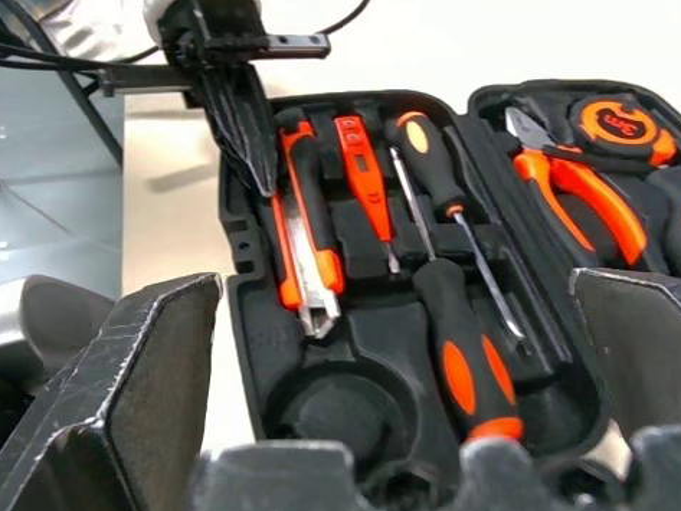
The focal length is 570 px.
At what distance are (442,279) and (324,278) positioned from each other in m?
0.056

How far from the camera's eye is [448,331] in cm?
24.9

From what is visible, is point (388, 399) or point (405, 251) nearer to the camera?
point (388, 399)

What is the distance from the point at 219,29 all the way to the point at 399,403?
199 mm

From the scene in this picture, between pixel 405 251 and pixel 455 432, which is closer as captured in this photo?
pixel 455 432

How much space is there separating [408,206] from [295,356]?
11.5 cm

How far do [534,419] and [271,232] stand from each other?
151mm

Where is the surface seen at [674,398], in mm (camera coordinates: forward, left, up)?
(71, -43, -18)

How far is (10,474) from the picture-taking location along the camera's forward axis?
5.5 cm

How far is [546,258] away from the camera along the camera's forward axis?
0.902ft

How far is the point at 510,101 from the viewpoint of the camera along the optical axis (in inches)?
14.80

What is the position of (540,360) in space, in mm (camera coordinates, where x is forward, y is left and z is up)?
(245, -88, -46)

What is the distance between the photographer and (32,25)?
1.077 meters

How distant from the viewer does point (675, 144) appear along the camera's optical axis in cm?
34.8

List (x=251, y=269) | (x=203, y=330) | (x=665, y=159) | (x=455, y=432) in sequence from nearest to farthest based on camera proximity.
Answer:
(x=203, y=330) → (x=455, y=432) → (x=251, y=269) → (x=665, y=159)

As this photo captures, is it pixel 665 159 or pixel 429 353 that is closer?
pixel 429 353

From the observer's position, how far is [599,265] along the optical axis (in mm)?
280

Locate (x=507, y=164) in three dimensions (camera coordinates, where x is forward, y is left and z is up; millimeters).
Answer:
(318, -94, 51)

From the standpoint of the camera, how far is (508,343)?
253mm

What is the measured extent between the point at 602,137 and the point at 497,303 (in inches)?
5.88

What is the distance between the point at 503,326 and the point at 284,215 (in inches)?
4.77

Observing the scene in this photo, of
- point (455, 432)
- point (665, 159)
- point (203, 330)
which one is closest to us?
point (203, 330)

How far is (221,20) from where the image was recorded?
0.285m
